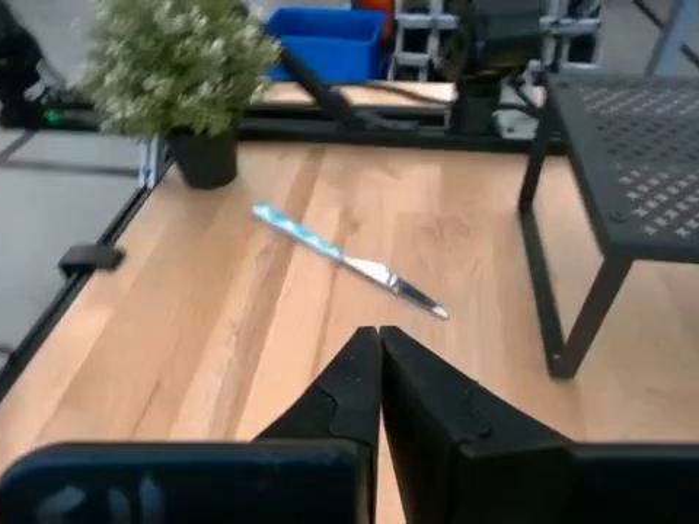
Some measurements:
<question>Less than 20 centimetres between the lens and point (22, 414)?
A. No
B. Yes</question>
<answer>A</answer>
<question>Is it more than 9 centimetres from the camera to point (337, 422)?
A. Yes
B. No</question>
<answer>B</answer>
<question>Give me the depth of point (523, 194).
A. 14.4 centimetres
B. 48.0 centimetres
C. 26.3 centimetres
D. 87.4 centimetres</question>
<answer>B</answer>
<question>Taking 20 centimetres as the threshold, is point (211, 249) beyond it from the camera?
A. No
B. Yes</question>
<answer>B</answer>
<question>Find the depth of point (188, 50).
A. 21.9 centimetres
B. 38.8 centimetres</question>
<answer>B</answer>
